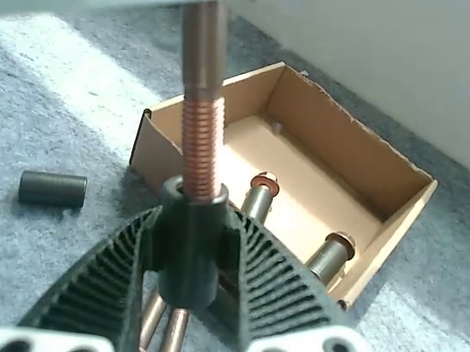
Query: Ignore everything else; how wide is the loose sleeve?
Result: 1.8 cm
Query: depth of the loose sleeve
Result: 22.1 cm
